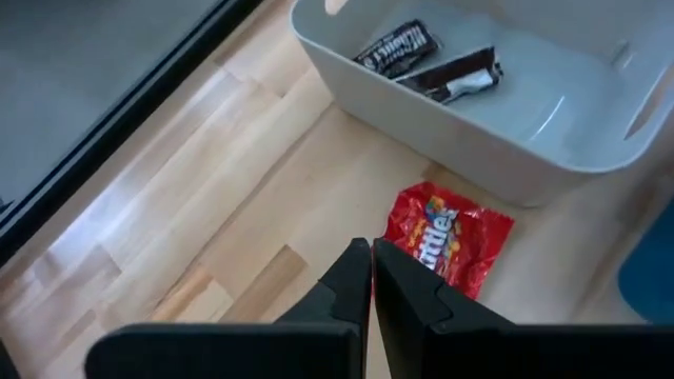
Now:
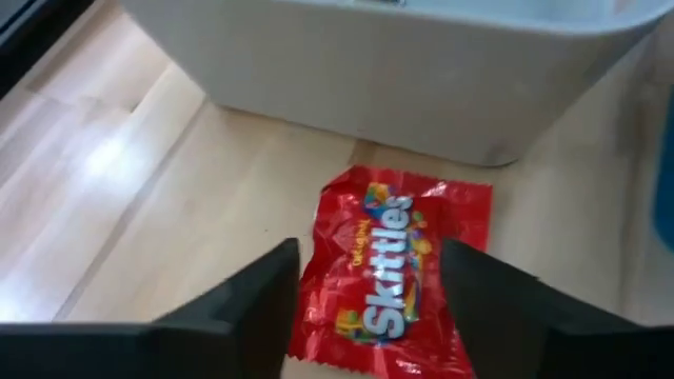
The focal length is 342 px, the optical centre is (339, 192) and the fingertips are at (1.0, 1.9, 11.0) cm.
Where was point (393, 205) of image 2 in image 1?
[444, 215]
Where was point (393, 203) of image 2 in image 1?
[444, 213]
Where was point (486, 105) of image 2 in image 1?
[515, 177]
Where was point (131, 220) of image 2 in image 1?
[271, 177]
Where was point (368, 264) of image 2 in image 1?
[417, 247]
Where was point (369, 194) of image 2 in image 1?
[430, 203]
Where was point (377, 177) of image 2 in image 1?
[438, 193]
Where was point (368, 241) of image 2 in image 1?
[421, 233]
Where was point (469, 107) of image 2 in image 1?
[505, 174]
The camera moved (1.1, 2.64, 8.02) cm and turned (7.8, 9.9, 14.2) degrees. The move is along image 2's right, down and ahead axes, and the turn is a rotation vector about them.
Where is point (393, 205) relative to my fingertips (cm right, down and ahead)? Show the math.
Match in image 1: (444, 215)
Lens distortion: small
Corrected for the turn = (444, 215) rotated by (-7.8, -9.9, -14.2) degrees = (391, 241)
Parallax in y = 241 − 205 = 36 px
Pixels from centre = 241 − 192 = 49 px
Depth = (focal length × move down − pixels from centre × move ahead) / parallax = (342 × 2.64 − 49 × 8.02) / 36 = (902.88 − 392.98) / 36 = 509.9 / 36 = 14.2 cm
Right of the camera = (x − centre x) × depth / focal length = (393 − 339) × 14.2 / 342 = 2.2 cm
Down from the camera = (y − centre y) × depth / focal length = (205 − 192) × 14.2 / 342 = 0.5 cm
Offset = (right, down, depth) − fingertips = (2.2, 0.5, 14.2) − (1.0, 1.9, 11.0) = (1.2, -1.4, 3.2) cm
Between the fingers? no
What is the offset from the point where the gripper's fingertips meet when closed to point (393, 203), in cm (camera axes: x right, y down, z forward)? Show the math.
Match in image 1: (444, 213)
Lens distortion: small
Corrected for the turn = (444, 213) rotated by (-7.8, -9.9, -14.2) degrees = (391, 240)
Parallax in y = 240 − 203 = 37 px
Pixels from centre = 240 − 192 = 48 px
Depth = (focal length × move down − pixels from centre × move ahead) / parallax = (342 × 2.64 − 48 × 8.02) / 37 = (902.88 − 384.96) / 37 = 517.92 / 37 = 14.0 cm
Right of the camera = (x − centre x) × depth / focal length = (393 − 339) × 14.0 / 342 = 2.2 cm
Down from the camera = (y − centre y) × depth / focal length = (203 − 192) × 14.0 / 342 = 0.5 cm
Offset = (right, down, depth) − fingertips = (2.2, 0.5, 14.0) − (1.0, 1.9, 11.0) = (1.2, -1.4, 3.0) cm
Between the fingers? no
